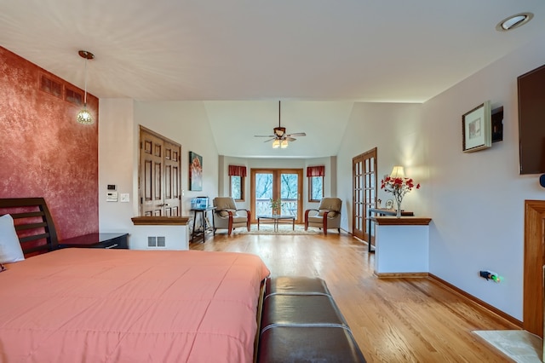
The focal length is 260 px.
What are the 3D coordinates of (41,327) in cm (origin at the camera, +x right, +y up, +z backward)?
(-90, -57, -102)

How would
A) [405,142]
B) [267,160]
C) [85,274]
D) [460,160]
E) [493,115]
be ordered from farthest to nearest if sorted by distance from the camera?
[267,160], [405,142], [460,160], [493,115], [85,274]

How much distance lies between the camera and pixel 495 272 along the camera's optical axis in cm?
246

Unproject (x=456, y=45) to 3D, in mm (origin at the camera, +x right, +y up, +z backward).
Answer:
(1525, 1129, -2180)

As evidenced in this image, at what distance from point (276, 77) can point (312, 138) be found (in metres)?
5.07

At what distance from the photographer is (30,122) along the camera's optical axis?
241cm

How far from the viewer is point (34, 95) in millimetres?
2467

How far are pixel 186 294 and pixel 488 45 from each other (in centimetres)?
292

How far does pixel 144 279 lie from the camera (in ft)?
4.97

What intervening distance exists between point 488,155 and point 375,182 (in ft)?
9.14

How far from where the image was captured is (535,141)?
2.01 meters

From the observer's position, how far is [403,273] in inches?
137

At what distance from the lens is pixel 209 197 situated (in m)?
7.51

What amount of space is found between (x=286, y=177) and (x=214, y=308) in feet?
27.5

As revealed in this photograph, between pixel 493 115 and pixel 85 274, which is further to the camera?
pixel 493 115

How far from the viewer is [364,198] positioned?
598cm

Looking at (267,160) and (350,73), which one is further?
(267,160)

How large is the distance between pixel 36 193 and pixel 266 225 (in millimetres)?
6671

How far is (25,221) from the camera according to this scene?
241 cm

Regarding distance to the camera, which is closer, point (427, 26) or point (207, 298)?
point (207, 298)

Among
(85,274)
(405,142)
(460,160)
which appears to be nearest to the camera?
(85,274)

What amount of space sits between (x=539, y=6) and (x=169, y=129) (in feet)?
15.5

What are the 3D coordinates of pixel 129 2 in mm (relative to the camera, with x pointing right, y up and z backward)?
(-901, 1132, -1656)
